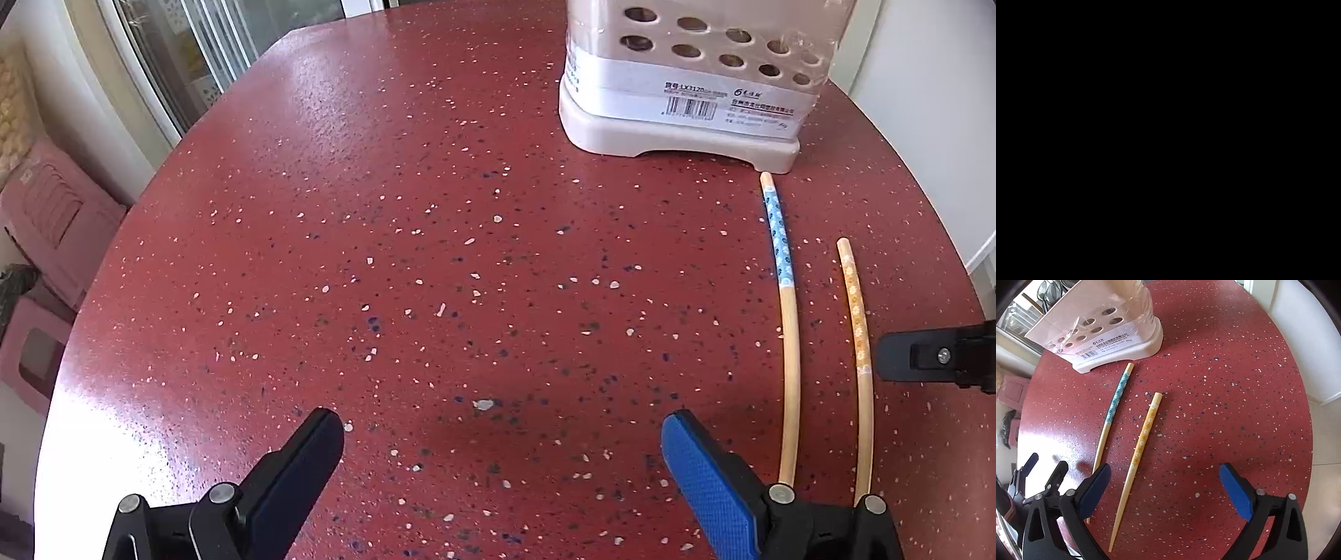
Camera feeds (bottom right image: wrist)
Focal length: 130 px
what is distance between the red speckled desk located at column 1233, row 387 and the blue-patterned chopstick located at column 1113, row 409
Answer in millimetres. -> 129 millimetres
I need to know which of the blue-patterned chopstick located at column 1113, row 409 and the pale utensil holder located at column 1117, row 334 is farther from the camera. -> The blue-patterned chopstick
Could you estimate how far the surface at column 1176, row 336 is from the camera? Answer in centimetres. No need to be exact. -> 14 centimetres
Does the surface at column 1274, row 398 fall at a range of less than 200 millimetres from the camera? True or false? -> True
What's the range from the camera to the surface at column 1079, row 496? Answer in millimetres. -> 61 millimetres
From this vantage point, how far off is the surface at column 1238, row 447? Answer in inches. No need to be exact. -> 4 inches
